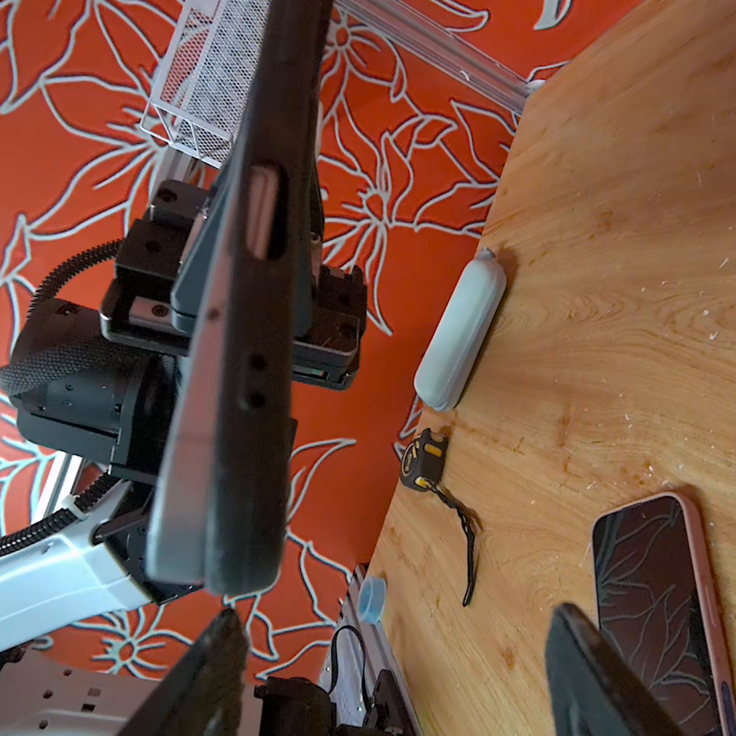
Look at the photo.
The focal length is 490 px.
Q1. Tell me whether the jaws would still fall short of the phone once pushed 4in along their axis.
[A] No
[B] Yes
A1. [B] Yes

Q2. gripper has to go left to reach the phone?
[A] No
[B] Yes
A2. [A] No

